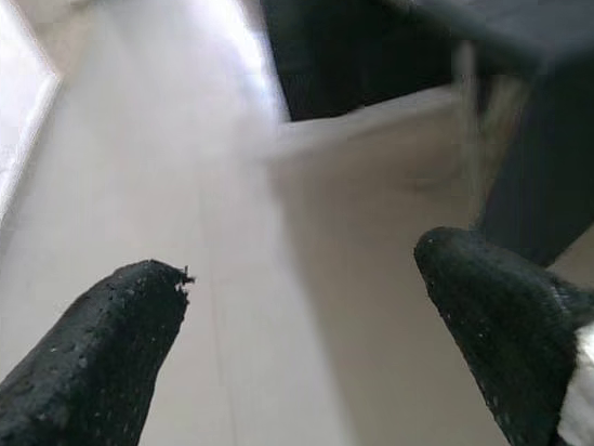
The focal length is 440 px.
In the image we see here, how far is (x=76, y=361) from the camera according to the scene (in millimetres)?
61

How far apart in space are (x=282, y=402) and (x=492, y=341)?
31.63 inches

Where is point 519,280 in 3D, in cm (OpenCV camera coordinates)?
(3.5, 0.9, 7.0)

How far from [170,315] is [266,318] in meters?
0.834

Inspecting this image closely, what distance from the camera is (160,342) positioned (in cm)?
8.7

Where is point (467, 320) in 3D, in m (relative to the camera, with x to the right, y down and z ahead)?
(0.032, 0.018, 0.083)

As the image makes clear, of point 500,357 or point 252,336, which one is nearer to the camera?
point 500,357

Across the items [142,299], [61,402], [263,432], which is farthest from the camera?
[263,432]

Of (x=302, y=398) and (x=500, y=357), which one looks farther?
(x=302, y=398)

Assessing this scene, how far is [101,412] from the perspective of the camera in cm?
6.2

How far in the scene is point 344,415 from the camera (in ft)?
2.569

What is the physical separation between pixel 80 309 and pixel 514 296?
7.1 cm

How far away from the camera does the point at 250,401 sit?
2.691 ft

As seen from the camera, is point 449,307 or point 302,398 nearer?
point 449,307

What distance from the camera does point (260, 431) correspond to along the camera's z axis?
78.9 centimetres

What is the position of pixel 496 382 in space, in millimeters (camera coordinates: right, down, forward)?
(34, 27, 76)

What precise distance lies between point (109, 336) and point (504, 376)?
0.064 meters

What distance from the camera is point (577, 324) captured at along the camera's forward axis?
0.196ft

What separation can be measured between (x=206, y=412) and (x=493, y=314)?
84.4cm

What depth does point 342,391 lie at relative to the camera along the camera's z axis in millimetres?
804

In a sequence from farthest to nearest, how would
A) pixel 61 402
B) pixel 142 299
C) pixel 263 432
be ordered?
pixel 263 432
pixel 142 299
pixel 61 402

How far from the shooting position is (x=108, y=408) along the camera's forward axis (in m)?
0.064
